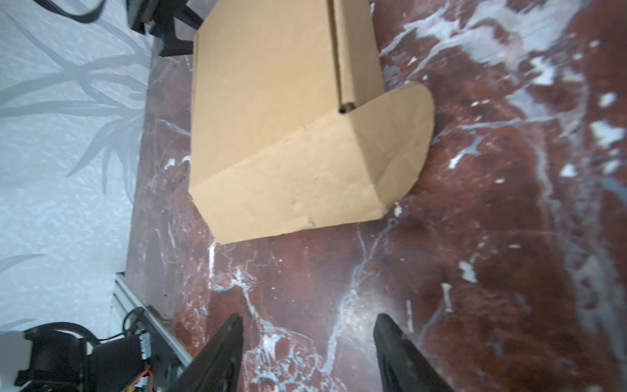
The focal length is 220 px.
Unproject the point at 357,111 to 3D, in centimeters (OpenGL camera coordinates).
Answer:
(2.2, 3.4, -9.3)

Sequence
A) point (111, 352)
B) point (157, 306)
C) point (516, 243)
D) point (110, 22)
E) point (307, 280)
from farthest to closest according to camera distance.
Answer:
point (110, 22) > point (157, 306) > point (111, 352) > point (307, 280) > point (516, 243)

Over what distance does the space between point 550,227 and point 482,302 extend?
0.04 m

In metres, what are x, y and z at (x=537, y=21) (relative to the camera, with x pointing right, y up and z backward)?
(0.100, 0.071, -0.095)

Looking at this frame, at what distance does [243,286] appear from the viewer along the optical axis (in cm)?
21.1

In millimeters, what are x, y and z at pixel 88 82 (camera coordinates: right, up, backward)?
(-510, 255, -519)

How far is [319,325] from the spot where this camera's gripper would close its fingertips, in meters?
0.07

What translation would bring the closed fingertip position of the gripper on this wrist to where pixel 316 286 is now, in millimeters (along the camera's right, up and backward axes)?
(9, -8, -62)

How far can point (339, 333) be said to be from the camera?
0.462 ft

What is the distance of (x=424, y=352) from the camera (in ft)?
0.36

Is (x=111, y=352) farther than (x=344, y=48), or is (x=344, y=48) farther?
(x=111, y=352)

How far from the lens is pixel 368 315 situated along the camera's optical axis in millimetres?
130

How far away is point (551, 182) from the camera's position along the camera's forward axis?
8.8 cm

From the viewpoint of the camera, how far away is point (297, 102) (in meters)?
0.11

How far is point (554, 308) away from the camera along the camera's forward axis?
0.275 feet

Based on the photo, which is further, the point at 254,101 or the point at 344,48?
the point at 254,101

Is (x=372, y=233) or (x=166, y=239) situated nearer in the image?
(x=372, y=233)

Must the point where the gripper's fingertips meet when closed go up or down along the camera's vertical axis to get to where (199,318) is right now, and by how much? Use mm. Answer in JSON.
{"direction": "down", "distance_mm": 83}

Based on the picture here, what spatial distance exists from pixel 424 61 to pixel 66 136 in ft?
2.32

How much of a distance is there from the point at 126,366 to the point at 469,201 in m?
0.43

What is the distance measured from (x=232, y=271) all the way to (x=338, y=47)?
0.20 m

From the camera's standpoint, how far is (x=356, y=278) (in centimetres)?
13.7

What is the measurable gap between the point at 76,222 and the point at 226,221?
1.888 feet

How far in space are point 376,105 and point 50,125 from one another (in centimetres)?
70.4

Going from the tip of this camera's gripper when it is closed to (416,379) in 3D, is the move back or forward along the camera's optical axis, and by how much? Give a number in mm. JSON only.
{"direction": "back", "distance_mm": 34}

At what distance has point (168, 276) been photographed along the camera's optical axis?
33.5cm

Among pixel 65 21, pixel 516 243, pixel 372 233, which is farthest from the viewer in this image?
pixel 65 21
